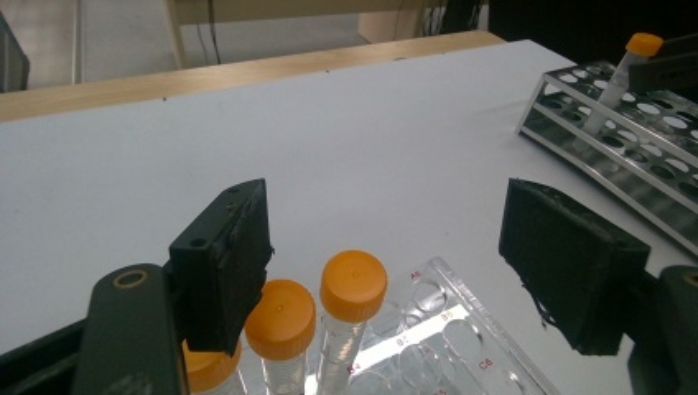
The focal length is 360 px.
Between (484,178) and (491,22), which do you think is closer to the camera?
(484,178)

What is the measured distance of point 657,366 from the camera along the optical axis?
60mm

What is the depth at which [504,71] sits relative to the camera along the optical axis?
1.716 ft

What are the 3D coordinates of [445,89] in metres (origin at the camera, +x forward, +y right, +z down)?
(0.465, 0.125, -0.141)

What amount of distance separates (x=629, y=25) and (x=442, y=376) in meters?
1.225

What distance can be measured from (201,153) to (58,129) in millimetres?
142

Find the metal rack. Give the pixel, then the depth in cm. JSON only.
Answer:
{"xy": [611, 134], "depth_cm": 33.1}

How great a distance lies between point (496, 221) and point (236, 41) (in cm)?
211.3

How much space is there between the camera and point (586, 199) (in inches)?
13.19

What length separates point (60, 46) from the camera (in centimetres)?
189.5

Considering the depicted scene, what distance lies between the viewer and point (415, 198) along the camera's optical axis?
31.6cm

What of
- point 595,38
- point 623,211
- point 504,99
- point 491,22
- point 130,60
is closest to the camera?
point 623,211

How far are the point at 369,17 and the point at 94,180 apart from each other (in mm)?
2126

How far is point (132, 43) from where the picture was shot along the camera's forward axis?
2.007 metres

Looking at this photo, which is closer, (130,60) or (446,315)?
(446,315)

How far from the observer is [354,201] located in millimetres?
306

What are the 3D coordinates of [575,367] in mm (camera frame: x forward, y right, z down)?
(222, 142, 106)

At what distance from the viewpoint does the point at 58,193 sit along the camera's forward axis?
0.281 m
